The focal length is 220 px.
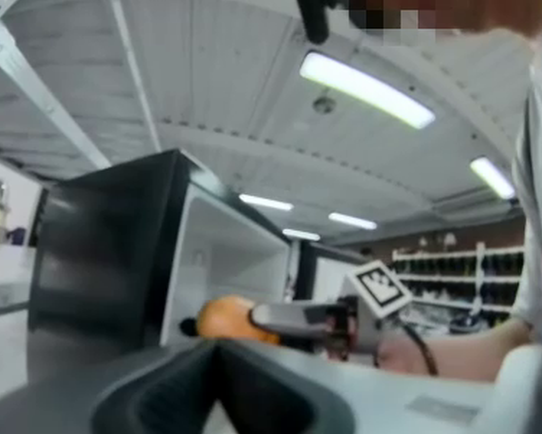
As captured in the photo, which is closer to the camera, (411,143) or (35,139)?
(35,139)

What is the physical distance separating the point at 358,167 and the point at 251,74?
7.261ft

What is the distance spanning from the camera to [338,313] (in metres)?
0.227

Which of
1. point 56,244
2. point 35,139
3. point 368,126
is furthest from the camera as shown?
point 368,126

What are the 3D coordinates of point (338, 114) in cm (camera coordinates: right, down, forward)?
(76.5, -111.3, 233.3)

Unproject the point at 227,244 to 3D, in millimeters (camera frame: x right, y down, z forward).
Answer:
(-108, 68, 530)

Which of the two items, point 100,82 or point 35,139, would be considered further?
point 100,82

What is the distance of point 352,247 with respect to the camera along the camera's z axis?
564.5cm

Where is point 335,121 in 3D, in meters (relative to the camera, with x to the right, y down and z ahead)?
(0.762, -1.081, 2.455)

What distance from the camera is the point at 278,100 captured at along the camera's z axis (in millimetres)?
2185

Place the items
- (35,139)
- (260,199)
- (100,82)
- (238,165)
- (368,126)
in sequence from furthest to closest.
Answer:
(260,199) → (238,165) → (368,126) → (100,82) → (35,139)

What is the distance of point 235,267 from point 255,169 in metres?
3.354

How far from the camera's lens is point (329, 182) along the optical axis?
3.926 meters

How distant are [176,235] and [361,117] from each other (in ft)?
8.721

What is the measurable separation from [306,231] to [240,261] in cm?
506.4

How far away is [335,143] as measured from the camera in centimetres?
285.8

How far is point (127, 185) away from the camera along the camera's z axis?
168mm

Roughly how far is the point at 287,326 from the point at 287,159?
314.7cm

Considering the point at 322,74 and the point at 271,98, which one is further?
the point at 271,98

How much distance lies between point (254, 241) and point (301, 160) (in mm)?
2951

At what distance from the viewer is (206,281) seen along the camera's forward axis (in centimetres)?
53.7

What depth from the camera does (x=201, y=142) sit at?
9.380 feet

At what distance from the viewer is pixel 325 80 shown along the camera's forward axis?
1455 millimetres
